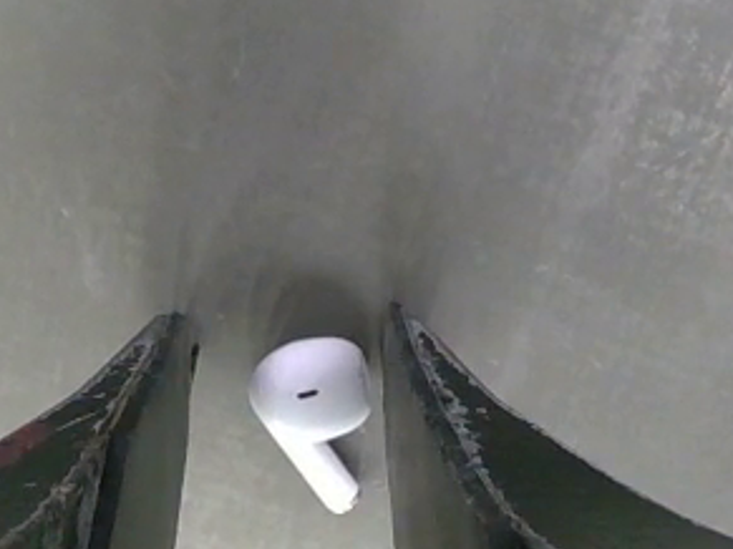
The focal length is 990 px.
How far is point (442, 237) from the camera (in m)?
0.145
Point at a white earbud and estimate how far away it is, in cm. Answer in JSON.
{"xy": [308, 386], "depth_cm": 14.4}
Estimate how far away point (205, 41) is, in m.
0.138
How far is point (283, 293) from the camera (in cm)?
15.0
